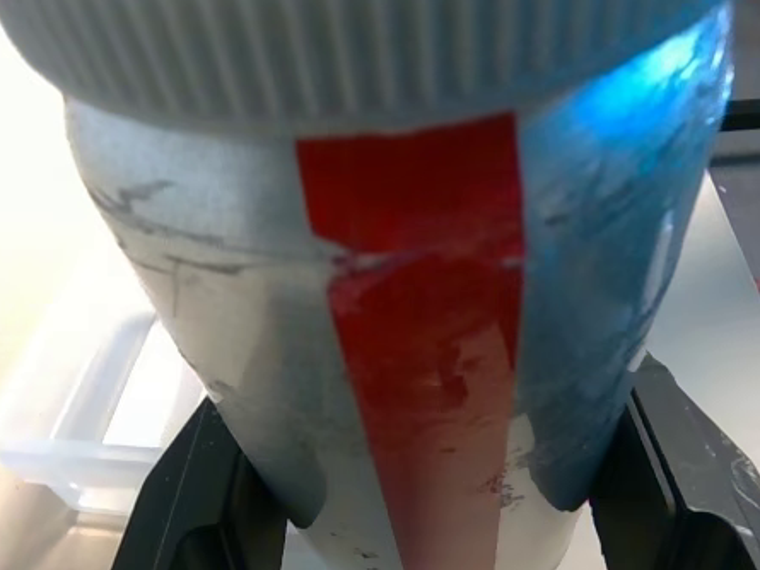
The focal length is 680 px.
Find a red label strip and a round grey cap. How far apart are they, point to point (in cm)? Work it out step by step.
Red label strip: at (420, 207), depth ≈ 4.9 cm
Round grey cap: at (287, 28), depth ≈ 4.1 cm
Gap in the image plane ≈ 1.3 cm
Depth gap = 4.9 - 4.1 = 0.8 cm
Distance = √(gap in the image plane² + depth gap²) = √(1.3² + 0.8²) = 1.5 cm
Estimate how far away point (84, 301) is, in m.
0.262
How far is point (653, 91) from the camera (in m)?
0.049
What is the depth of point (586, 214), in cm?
5.2
